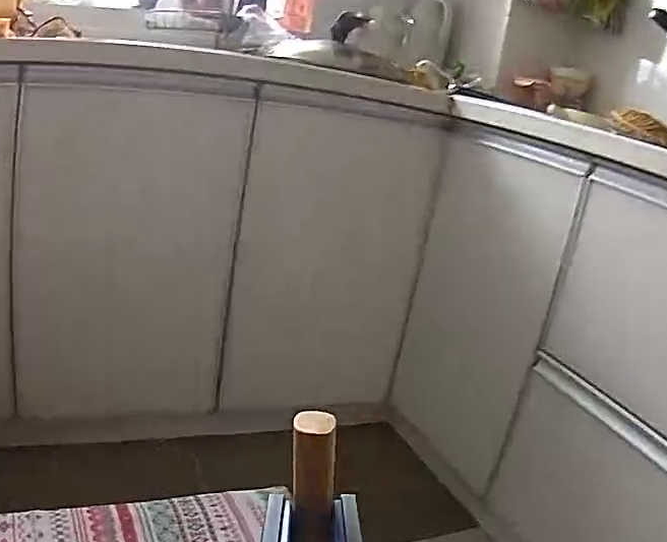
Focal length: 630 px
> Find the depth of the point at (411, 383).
1.312 m
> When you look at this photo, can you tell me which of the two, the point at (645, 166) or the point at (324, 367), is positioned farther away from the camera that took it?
The point at (324, 367)
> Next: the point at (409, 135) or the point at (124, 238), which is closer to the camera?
The point at (124, 238)
